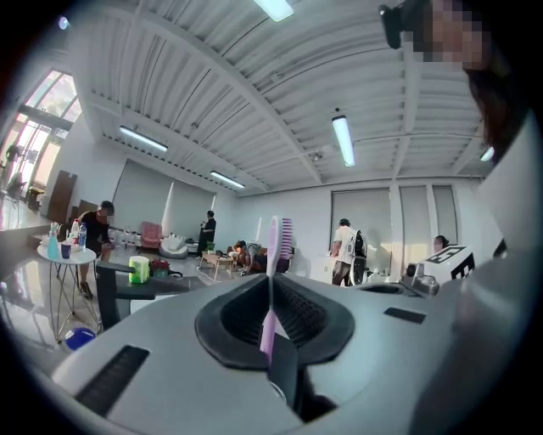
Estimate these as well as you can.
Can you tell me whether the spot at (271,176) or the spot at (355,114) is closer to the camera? The spot at (355,114)
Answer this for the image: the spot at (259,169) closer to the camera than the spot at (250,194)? Yes
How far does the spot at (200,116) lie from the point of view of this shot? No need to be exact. 1.8 metres
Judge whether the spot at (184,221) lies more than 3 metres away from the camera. Yes
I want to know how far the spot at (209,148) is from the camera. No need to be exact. 2.7 metres
